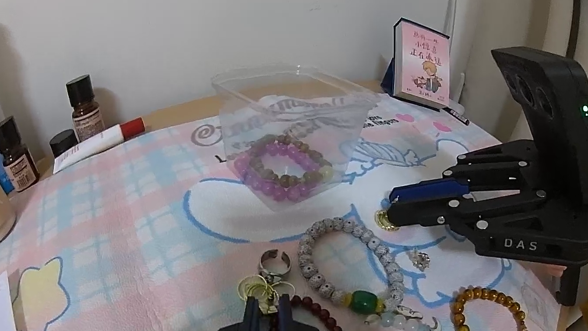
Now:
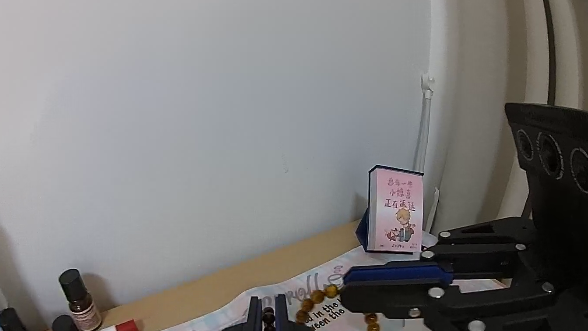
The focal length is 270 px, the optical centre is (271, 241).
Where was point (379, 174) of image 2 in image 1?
[404, 26]
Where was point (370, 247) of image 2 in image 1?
[396, 90]
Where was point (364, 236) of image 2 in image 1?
[390, 84]
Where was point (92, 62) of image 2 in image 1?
out of view
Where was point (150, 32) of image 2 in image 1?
out of view
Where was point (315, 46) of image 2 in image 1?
out of view
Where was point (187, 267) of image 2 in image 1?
[204, 86]
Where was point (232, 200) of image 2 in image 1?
[255, 24]
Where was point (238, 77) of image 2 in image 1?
out of view
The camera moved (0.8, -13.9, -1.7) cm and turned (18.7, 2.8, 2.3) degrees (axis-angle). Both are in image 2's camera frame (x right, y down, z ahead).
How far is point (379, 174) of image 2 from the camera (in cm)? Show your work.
Match in image 1: (404, 26)
Lens distortion: too large to triangulate
Estimated depth: about 44.0 cm
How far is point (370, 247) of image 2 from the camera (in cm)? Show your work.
Match in image 1: (396, 90)
Lens distortion: too large to triangulate
Estimated depth: about 46.4 cm
